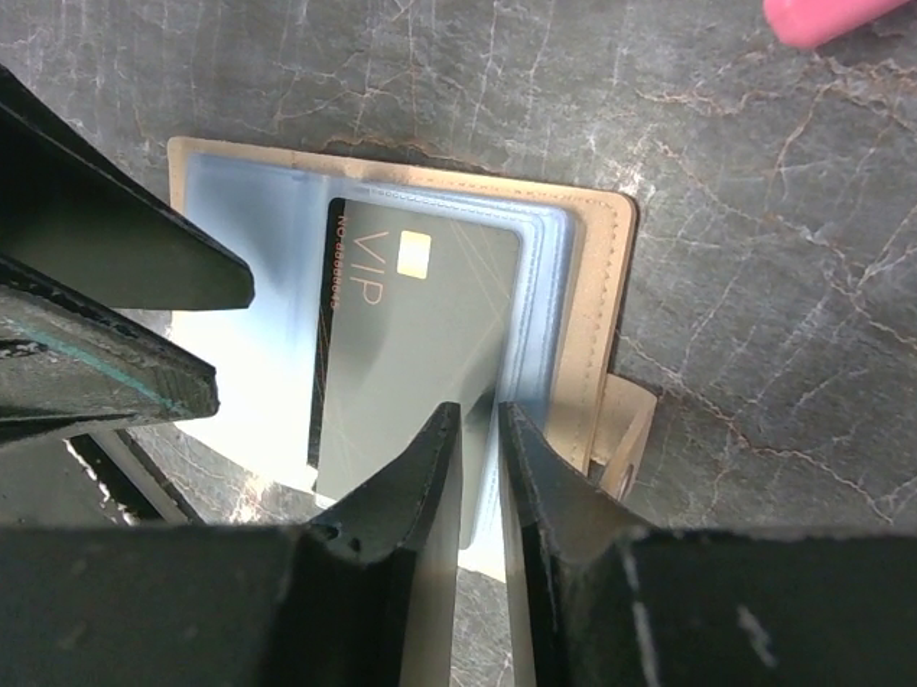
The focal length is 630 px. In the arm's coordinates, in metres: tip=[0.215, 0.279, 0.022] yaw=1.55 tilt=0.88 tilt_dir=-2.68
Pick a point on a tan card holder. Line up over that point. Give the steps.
Tan card holder: at (601, 416)
Going straight down, the gripper lands at: (507, 402)
Gap right in the image ≈ 0.026 m
Gap up in the image ≈ 0.001 m
Image right, in the arm's axes = (cos(yaw), sin(yaw)) = (cos(1.55), sin(1.55)) = (0.021, 1.000)
Image up, in the arm's axes = (-sin(yaw), cos(yaw)) = (-1.000, 0.021)
Move = gap right · image right + gap up · image up = 0.026 · (0.021, 1.000) + 0.001 · (-1.000, 0.021) = (0.000, 0.026) m
New position = tip + move = (0.215, 0.279) + (0.000, 0.026) = (0.215, 0.305) m
Length of the move = √(0.000² + 0.026²) = 0.026 m
Lined up to begin with (within 0.02 m)? 0.026 ≥ 0.02, so no
